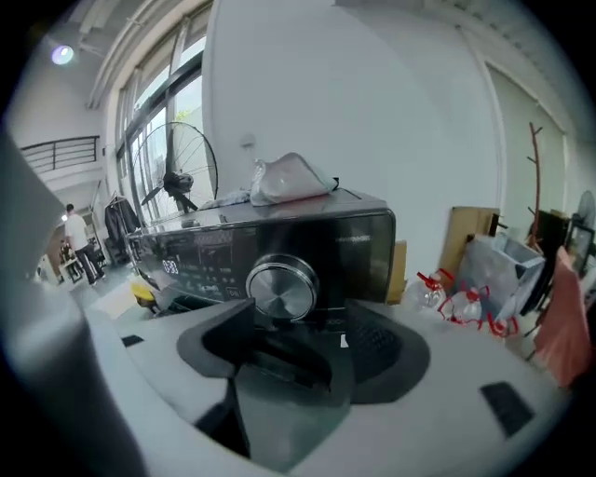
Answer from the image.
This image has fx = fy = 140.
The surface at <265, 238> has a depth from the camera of 11.7 centimetres.
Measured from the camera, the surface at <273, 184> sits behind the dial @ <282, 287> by 10.5 centimetres.
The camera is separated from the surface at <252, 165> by 87.5 centimetres.
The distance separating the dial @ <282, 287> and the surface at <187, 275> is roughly 13.5 centimetres.
